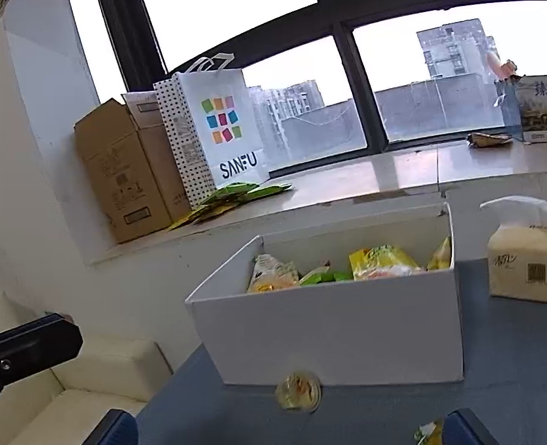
Question: ok so the tissue pack located at 538,271 and the surface at 66,44, which one is further away from the camera in this shot
Answer: surface at 66,44

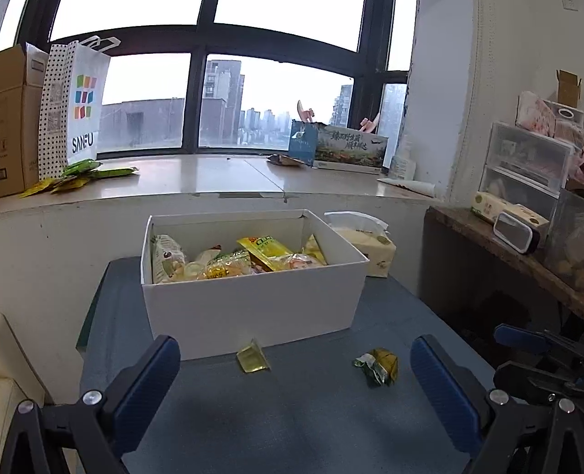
Question: ok so the surface at 475,293 and the crumpled green-and-yellow snack located at 378,367, which one is further away from the camera in this shot
Answer: surface at 475,293

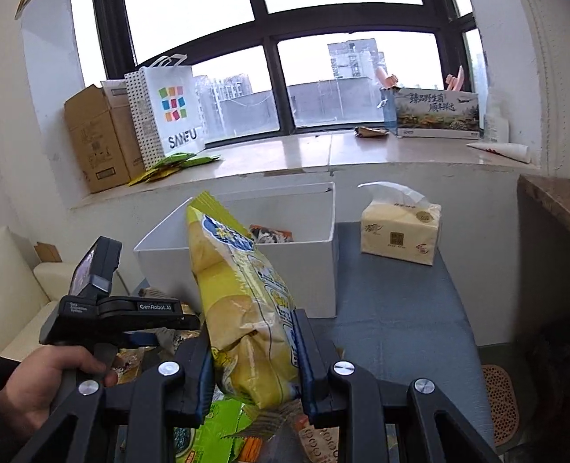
Question: ok so the yellow chip bag located at 245,308 and the white storage box located at 308,273, which one is further away from the camera in this shot
Answer: white storage box

